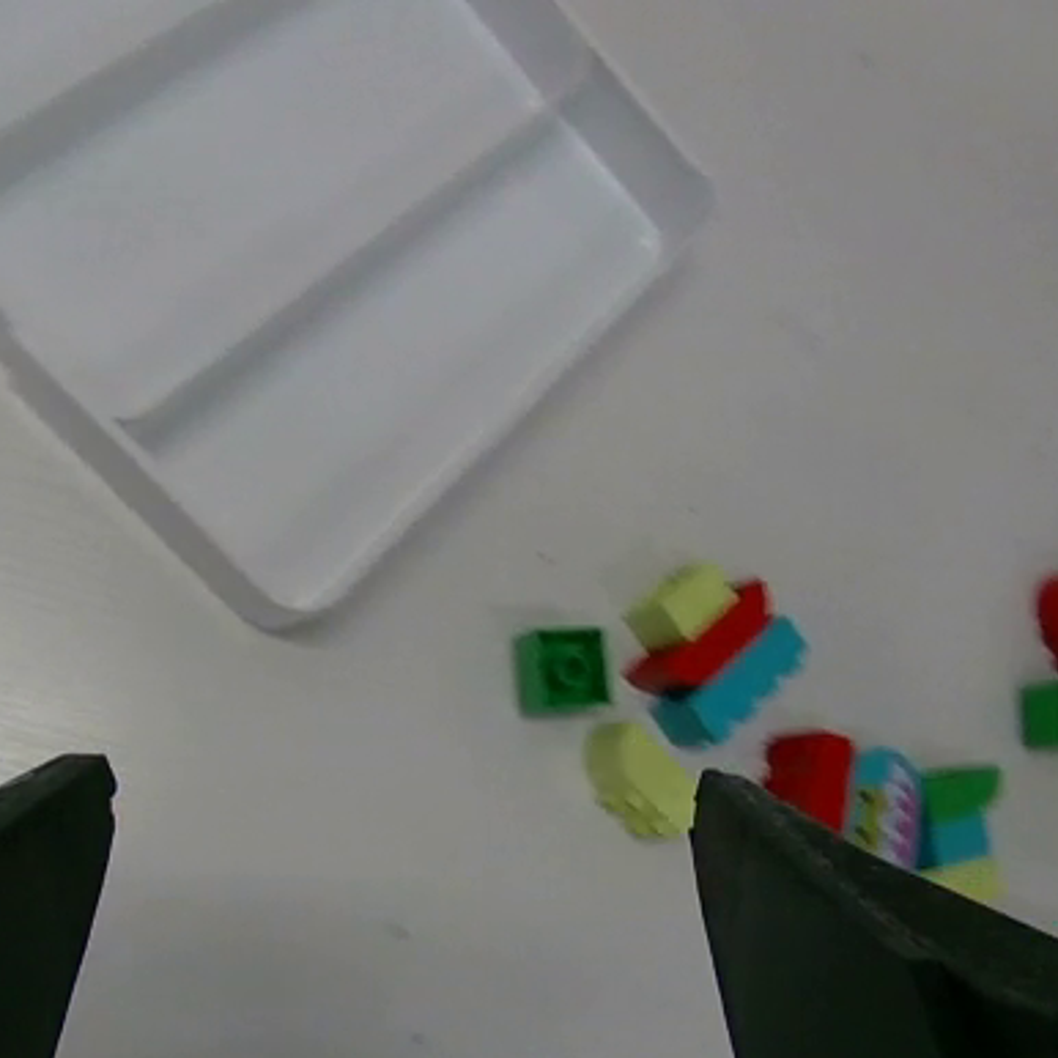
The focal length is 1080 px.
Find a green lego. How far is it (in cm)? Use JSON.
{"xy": [563, 664], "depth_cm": 42.5}
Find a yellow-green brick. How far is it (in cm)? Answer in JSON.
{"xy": [692, 601], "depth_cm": 43.1}
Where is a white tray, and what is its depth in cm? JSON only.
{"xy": [283, 248], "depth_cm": 41.5}
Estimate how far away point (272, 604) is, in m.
0.375
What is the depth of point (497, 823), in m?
0.421
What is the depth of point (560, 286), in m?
0.460
